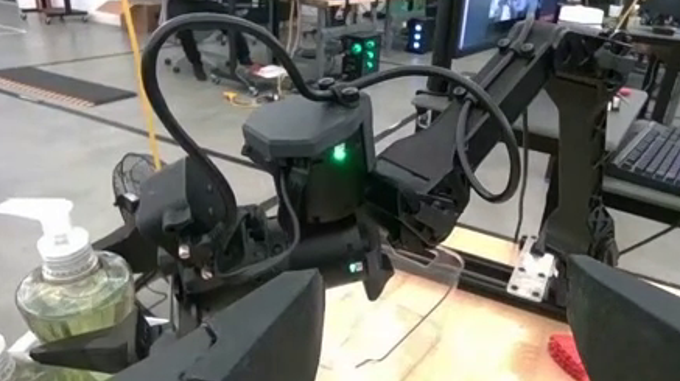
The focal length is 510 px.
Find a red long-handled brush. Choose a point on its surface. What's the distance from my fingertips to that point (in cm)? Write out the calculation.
Where the fingertips would meet: pixel (439, 275), depth ≈ 11.0 cm
Red long-handled brush: pixel (560, 355), depth ≈ 61.8 cm
Ahead = object depth - fingertip depth = 61.8 - 11.0 = 50.8 cm
Right of the fingertips ≈ 19.7 cm
Down from the fingertips ≈ 18.8 cm
Distance = √(ahead² + right² + down²) = √(50.8² + 19.7² + 18.8²) = 57.6 cm
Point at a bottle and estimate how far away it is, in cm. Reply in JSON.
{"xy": [75, 291], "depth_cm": 31.9}
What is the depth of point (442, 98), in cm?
120.4
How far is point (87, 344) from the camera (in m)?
0.305
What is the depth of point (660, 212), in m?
0.974
